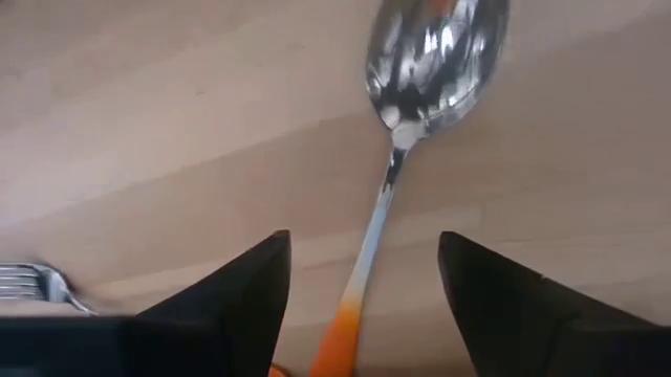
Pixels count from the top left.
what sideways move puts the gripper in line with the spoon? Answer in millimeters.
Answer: right 24
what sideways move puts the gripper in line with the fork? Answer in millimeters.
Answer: left 201
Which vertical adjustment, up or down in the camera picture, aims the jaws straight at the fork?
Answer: down
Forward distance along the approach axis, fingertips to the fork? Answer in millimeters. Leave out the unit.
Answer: 81
